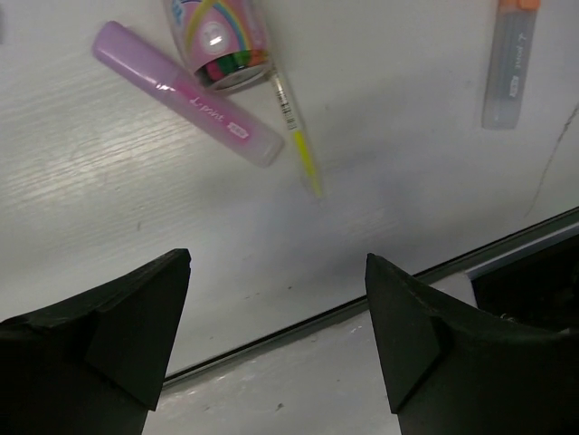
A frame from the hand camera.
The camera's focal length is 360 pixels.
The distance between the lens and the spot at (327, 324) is 26.7 centimeters.
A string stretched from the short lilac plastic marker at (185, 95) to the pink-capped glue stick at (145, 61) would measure 2.8 centimeters.
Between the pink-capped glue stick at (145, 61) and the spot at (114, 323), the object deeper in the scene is the pink-capped glue stick at (145, 61).
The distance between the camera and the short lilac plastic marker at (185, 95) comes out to 20.4 centimeters.
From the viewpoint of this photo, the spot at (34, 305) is 23.4 centimeters away.
